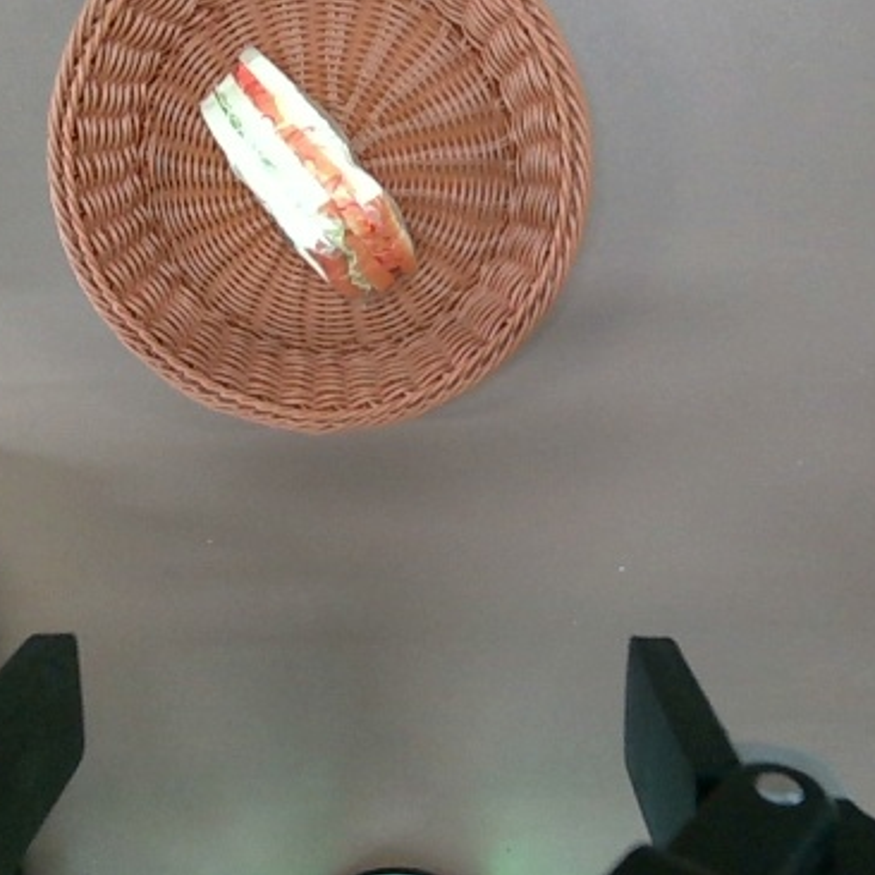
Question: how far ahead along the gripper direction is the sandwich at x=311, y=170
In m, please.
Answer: About 0.301 m

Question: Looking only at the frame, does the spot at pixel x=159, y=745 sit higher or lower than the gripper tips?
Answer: Lower

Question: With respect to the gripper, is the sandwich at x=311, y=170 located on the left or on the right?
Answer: Left

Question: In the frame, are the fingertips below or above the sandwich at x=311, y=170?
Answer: Below

